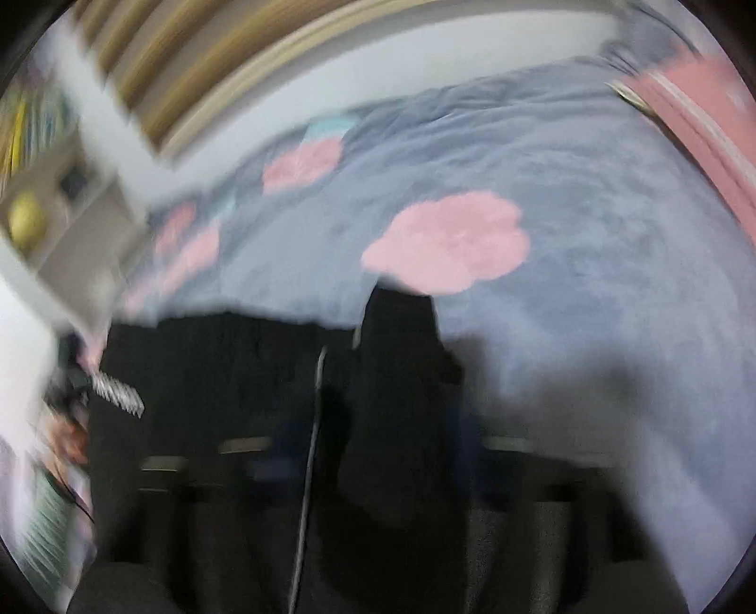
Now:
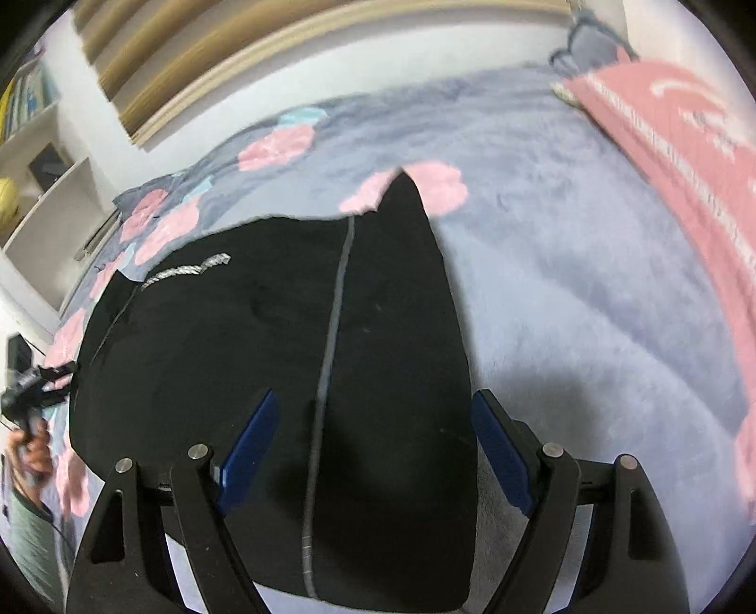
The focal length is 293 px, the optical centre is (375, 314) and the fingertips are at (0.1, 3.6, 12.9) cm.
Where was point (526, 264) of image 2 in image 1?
[601, 380]
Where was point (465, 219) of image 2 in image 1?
[524, 292]
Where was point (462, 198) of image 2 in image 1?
[521, 255]
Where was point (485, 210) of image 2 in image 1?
[552, 277]
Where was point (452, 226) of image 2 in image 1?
[507, 306]
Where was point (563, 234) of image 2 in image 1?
[651, 322]
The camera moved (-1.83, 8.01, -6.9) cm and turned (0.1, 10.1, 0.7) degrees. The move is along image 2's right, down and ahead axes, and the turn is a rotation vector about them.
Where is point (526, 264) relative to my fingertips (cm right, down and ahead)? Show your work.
In image 1: (601, 380)
Lens distortion: too large to triangulate
Depth: about 22.4 cm
Right of the camera: about 12.9 cm
Down from the camera: about -4.3 cm
From the fingertips = (right, down, depth) - fingertips = (12.9, -4.3, 22.4) - (0.1, 3.6, 12.9) = (12.8, -7.9, 9.5) cm
Would the fingertips close on that exact spot? no
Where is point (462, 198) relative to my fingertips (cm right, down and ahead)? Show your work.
In image 1: (521, 255)
Lens distortion: too large to triangulate
Depth: about 30.0 cm
Right of the camera: about 9.8 cm
Down from the camera: about -13.0 cm
From the fingertips = (right, down, depth) - fingertips = (9.8, -13.0, 30.0) - (0.1, 3.6, 12.9) = (9.7, -16.6, 17.1) cm
Would the fingertips close on that exact spot? no
